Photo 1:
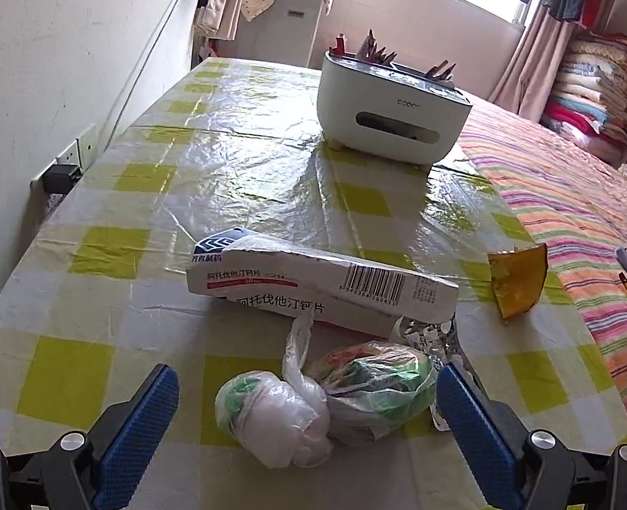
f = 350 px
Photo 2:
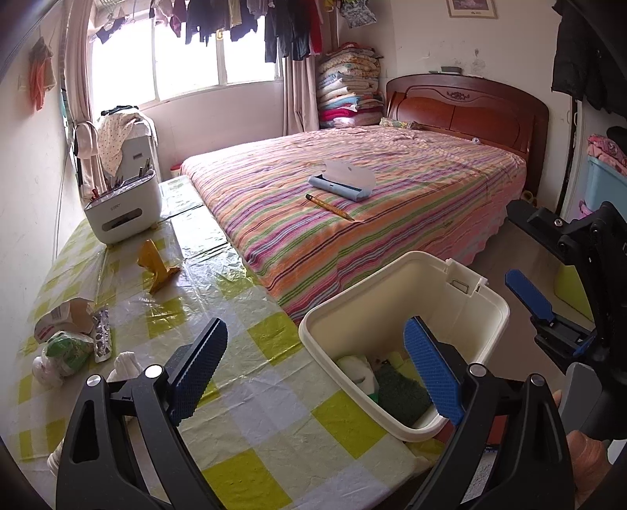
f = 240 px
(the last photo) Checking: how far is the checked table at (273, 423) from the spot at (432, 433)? Roughly 125 millimeters.
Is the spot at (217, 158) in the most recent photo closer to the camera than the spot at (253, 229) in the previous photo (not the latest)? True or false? False.
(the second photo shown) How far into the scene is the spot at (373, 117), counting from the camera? Roughly 2323 millimeters.
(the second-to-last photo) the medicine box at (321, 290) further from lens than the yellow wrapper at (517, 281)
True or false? False.
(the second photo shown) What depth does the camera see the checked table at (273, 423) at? Roughly 160 millimeters.
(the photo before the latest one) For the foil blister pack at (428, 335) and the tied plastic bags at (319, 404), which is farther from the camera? The foil blister pack.
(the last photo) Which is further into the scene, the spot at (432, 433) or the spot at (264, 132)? The spot at (264, 132).
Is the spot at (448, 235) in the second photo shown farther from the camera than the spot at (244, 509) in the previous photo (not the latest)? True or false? True.
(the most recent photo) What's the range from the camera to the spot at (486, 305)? Roughly 253 millimeters.
